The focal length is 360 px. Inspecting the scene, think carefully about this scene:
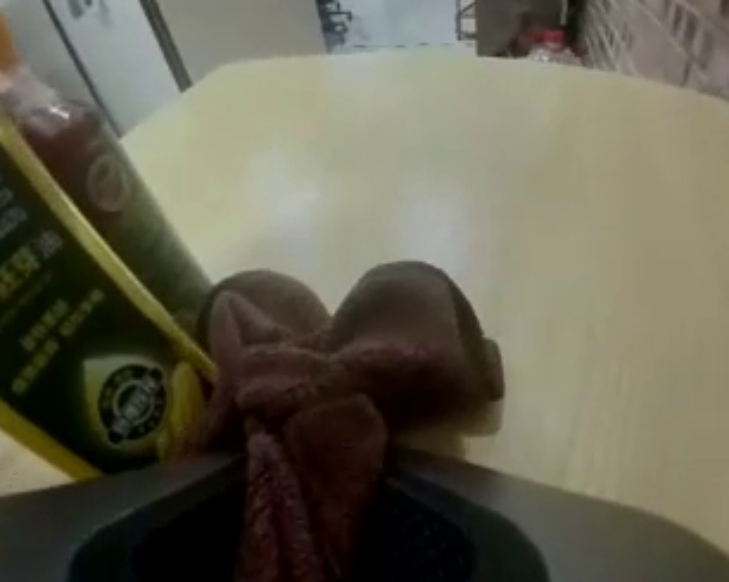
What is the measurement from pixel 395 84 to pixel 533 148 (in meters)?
0.150

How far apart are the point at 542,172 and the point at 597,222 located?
4.8 cm

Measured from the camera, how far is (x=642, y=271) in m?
0.157

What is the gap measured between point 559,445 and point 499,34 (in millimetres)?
1874

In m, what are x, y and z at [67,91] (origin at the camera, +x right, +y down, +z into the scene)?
(-1.906, -1.290, 1.655)

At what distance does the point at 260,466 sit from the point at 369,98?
0.987ft

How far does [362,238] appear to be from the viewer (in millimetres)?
194

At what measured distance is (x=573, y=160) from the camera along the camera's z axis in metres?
0.209

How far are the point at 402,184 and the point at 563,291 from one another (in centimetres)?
11.1

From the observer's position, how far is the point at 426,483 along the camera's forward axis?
0.256ft

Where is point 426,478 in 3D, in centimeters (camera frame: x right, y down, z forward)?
(1.5, 4.3, 7.9)

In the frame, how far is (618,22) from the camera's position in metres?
0.658

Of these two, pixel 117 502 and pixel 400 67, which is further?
pixel 400 67

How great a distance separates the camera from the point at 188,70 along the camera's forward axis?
1.230 meters

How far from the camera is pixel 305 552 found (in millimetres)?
75

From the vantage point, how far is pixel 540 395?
0.439ft

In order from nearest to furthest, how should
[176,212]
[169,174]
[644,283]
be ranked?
[644,283] → [176,212] → [169,174]

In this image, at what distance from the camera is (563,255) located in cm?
16.9

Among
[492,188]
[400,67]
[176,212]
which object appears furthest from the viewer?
[400,67]

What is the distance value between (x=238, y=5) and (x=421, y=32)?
170.6 centimetres

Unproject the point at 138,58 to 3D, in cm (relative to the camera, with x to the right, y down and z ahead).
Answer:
(-98.7, -103.9, 121.9)

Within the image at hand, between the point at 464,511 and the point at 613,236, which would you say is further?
the point at 613,236

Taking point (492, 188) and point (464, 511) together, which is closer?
point (464, 511)
